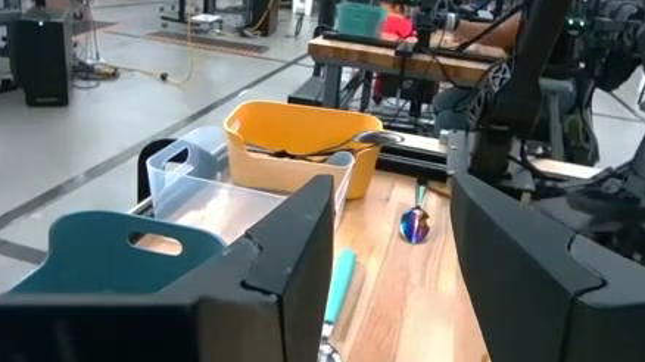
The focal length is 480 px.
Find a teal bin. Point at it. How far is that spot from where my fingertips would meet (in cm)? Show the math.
Where the fingertips would meet: pixel (399, 197), depth ≈ 11.0 cm
Teal bin: pixel (360, 21), depth ≈ 197.0 cm
Forward = object depth − fingertip depth = 197.0 − 11.0 = 186.0 cm
Right of the fingertips ≈ 1.0 cm
Down from the fingertips ≈ -40.2 cm
Total distance = √(forward² + right² + down²) = √(186.0² + 1.0² + (-40.2)²) = 190.3 cm
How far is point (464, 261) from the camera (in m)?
0.096
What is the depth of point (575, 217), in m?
0.325
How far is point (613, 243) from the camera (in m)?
0.319
